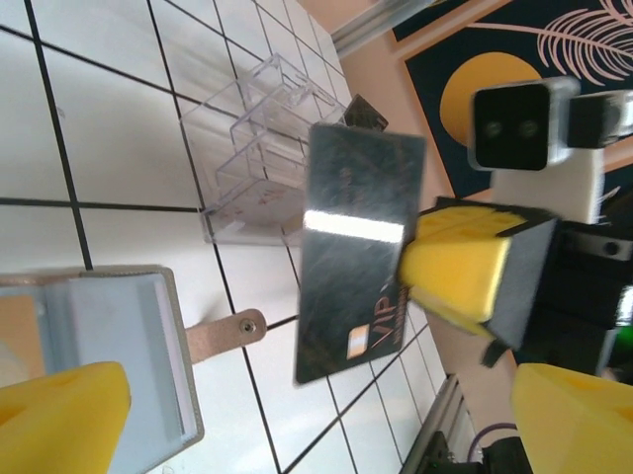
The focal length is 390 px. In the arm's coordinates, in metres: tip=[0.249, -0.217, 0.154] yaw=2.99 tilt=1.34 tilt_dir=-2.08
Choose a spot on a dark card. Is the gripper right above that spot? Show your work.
Dark card: pixel (356, 247)
Where the gripper would land: (16, 449)
Offset right in the image ≈ 0.014 m
Offset up in the image ≈ 0.048 m
Image right, in the arm's axes = (cos(yaw), sin(yaw)) = (cos(2.99), sin(2.99)) = (-0.989, 0.151)
Image up, in the arm's axes = (-sin(yaw), cos(yaw)) = (-0.151, -0.989)
Move = offset right × image right + offset up × image up = 0.014 × (-0.989, 0.151) + 0.048 × (-0.151, -0.989) = (-0.021, -0.045) m
New position = tip + move = (0.249, -0.217) + (-0.021, -0.045) = (0.228, -0.262) m
Length of the move = √((-0.021)² + (-0.045)²) = 0.050 m
Lined up (within 0.02 m)? 0.050 ≥ 0.02, so no
